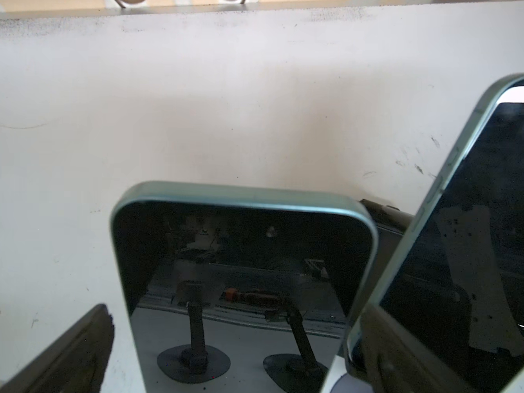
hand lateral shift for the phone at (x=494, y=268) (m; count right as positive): 0.114
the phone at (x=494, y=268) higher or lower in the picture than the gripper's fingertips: higher
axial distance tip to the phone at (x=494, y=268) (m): 0.023
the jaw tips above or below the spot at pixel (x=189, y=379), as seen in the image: above
